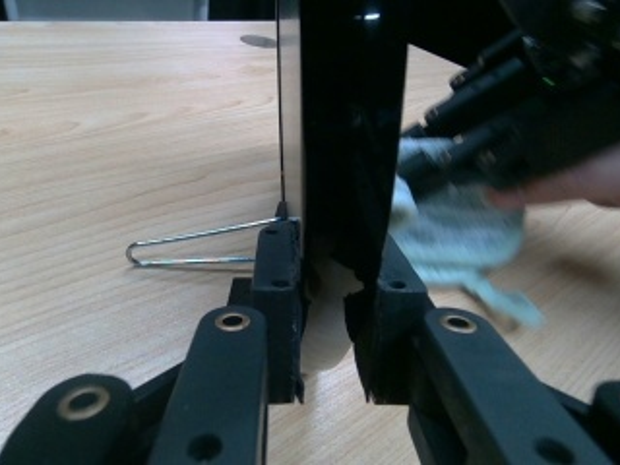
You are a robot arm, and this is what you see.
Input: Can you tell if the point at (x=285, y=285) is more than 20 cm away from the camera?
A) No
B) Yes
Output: A
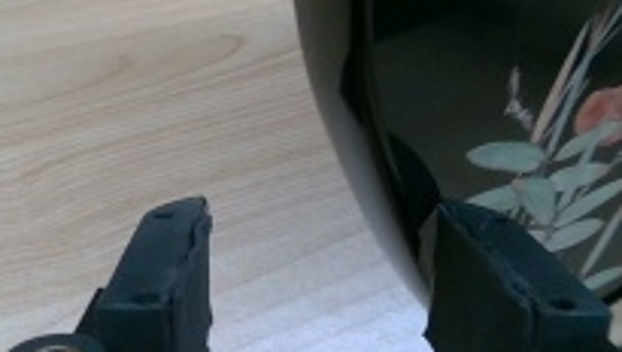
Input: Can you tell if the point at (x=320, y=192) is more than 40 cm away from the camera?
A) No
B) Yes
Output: A
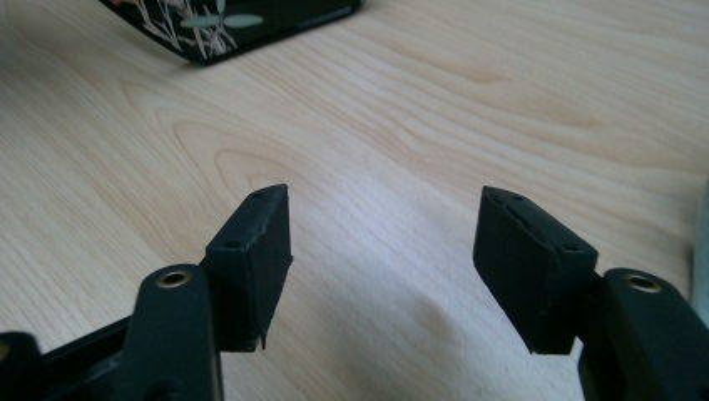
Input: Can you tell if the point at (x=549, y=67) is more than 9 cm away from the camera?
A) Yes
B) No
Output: A
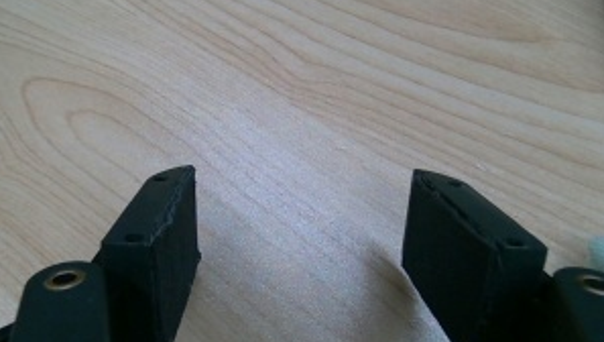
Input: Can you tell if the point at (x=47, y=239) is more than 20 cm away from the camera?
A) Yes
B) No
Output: B
